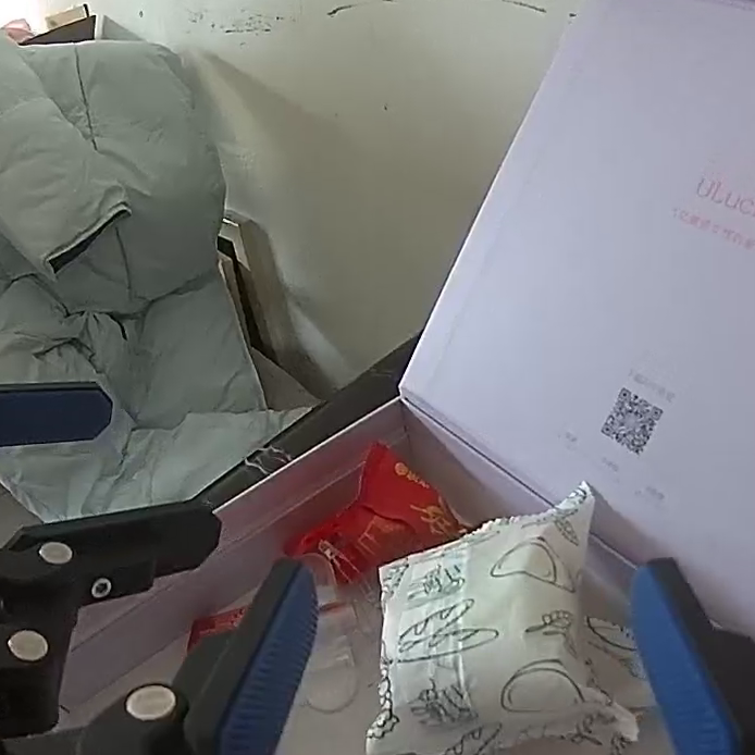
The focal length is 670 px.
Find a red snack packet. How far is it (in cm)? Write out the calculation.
Position in the image: (397, 515)
Endpoints: (340, 582), (424, 480)
Apparent size = √((424 − 340)² + (582 − 480)²) = 132 px
True size ≈ 5.9 cm
Distance = focal length × true size ÷ apparent size = 670 × 5.9 ÷ 132 = 29.9 cm
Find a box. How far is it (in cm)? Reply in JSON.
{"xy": [741, 284], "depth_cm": 22.2}
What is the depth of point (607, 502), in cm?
24.7
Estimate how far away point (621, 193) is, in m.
0.25
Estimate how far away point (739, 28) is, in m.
0.23
